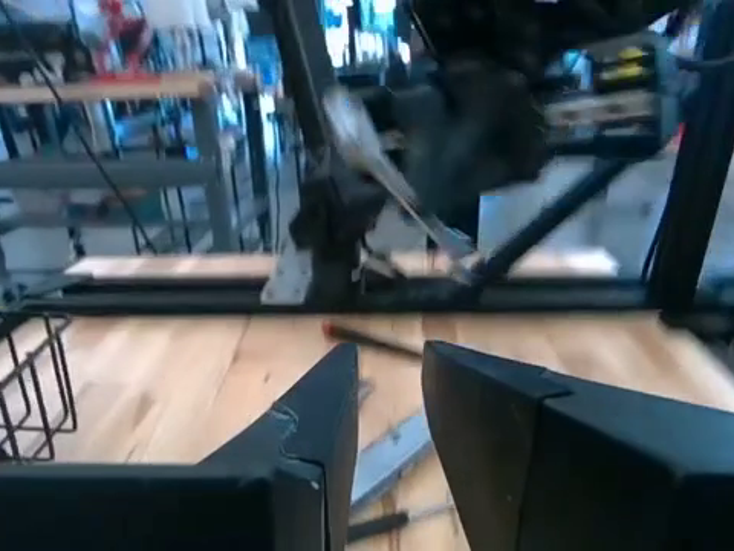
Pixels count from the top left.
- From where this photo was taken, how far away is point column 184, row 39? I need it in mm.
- It's roughly 1869 millimeters from the lens.
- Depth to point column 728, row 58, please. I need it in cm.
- Roughly 41.8 centimeters.
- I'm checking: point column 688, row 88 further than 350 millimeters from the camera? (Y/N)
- Y
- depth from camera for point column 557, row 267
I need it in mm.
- I'd say 628 millimeters.
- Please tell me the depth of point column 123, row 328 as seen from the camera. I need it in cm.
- Looks like 53.9 centimeters.
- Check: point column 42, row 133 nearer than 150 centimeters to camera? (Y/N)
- N
